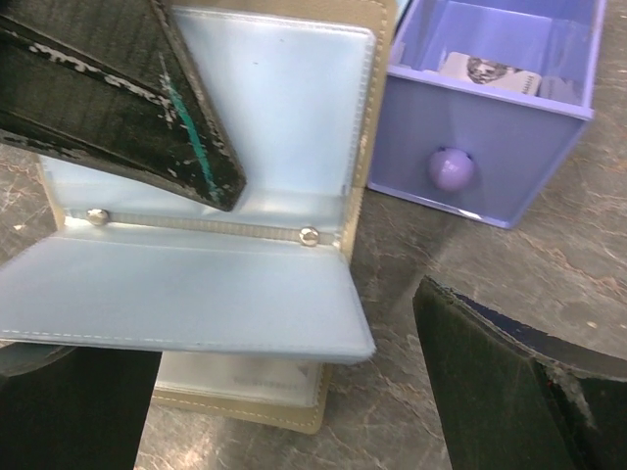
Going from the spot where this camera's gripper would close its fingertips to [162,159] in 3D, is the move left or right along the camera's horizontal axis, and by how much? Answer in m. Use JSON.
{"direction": "left", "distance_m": 0.036}

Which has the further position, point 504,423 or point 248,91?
point 248,91

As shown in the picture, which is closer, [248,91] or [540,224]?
[248,91]

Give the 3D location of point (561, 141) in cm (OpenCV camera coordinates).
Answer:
(8.8, -3.3, 15.4)

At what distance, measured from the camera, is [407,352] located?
0.183m

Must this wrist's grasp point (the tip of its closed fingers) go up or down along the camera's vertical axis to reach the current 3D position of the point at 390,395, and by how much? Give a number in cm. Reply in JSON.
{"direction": "down", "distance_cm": 4.9}

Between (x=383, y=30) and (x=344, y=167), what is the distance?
0.040m

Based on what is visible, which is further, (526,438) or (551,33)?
(551,33)

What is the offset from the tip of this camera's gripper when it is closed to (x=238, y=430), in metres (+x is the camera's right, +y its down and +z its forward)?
(-0.023, 0.063, 0.023)

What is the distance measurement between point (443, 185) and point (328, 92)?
0.263 feet

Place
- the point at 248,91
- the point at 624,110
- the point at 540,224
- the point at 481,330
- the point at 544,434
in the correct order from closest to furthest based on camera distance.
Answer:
1. the point at 544,434
2. the point at 481,330
3. the point at 248,91
4. the point at 540,224
5. the point at 624,110

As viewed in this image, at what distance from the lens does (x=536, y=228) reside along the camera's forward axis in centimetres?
20.7

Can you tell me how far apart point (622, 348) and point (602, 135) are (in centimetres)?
11.6

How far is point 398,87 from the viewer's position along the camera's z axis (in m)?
0.161

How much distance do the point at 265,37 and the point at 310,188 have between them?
46mm

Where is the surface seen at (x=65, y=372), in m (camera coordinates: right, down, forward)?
(-0.048, 0.027, 0.079)

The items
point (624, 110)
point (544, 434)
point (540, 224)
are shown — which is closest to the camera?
point (544, 434)

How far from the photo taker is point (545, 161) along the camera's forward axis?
165 millimetres

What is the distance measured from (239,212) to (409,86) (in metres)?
0.079

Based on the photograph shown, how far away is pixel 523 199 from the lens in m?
0.188

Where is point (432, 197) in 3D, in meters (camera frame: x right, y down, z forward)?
(0.058, -0.019, 0.211)

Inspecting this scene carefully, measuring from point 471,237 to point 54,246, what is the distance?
17.5cm

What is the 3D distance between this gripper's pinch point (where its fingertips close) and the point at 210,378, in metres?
0.047

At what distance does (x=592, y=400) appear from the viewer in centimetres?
6.2

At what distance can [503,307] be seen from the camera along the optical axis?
7.45 inches

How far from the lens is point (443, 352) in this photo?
12.2cm

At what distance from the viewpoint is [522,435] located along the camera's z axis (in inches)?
3.15
